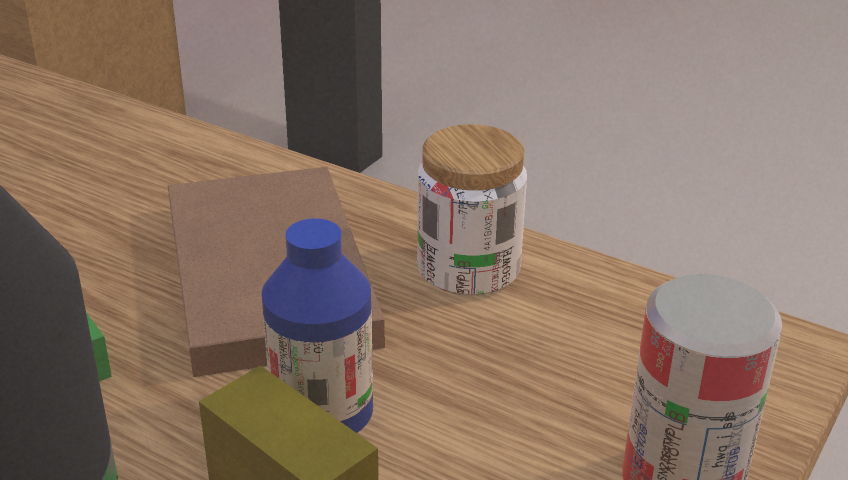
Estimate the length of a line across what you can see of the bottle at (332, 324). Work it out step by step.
Real span ≈ 5.9 cm
Edges: (264, 326), (371, 324)
Apparent span = √((371 - 264)² + (326 - 324)²) = 107 px
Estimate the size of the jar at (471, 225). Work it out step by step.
Real span ≈ 11.5 cm
Edges: (470, 295), (473, 124)
Apparent span = √((473 - 470)² + (295 - 124)²) = 171 px
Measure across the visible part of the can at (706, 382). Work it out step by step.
Real span ≈ 6.5 cm
Edges: (636, 372), (767, 391)
Apparent span = √((767 - 636)² + (391 - 372)²) = 132 px
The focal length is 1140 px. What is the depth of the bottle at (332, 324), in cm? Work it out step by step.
Distance = focal length · real span / apparent span = 1140 · 5.9 / 107 = 62.9 cm
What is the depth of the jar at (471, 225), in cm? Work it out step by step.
Distance = focal length · real span / apparent span = 1140 · 11.5 / 171 = 76.7 cm
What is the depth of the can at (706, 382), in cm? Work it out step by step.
Distance = focal length · real span / apparent span = 1140 · 6.5 / 132 = 56.1 cm
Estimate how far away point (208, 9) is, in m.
2.851
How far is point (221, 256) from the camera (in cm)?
76.9
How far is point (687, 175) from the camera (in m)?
2.178
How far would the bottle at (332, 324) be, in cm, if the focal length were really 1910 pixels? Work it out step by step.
Distance = focal length · real span / apparent span = 1910 · 5.9 / 107 = 105.3 cm
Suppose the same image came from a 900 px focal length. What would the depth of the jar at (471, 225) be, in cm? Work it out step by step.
Distance = focal length · real span / apparent span = 900 · 11.5 / 171 = 60.5 cm
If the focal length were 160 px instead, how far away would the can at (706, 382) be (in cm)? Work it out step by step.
Distance = focal length · real span / apparent span = 160 · 6.5 / 132 = 7.9 cm
